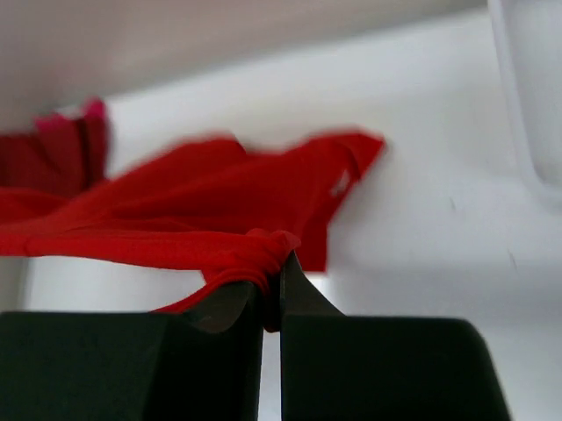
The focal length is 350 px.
the surface at column 443, row 276 depth estimate (centimeters): 46
estimated depth of the surface at column 143, row 133 (centimeters): 70
the surface at column 258, row 46 range from camera (centimeters): 60
the surface at column 499, row 186 z distance from camera (centimeters): 46
camera depth of the surface at column 299, row 176 (centimeters): 50
the surface at column 340, row 249 range from camera (centimeters): 52
distance between the surface at column 499, row 186 and the surface at column 259, row 122 (centimeters): 39
depth at the surface at column 259, row 122 (centimeters): 61
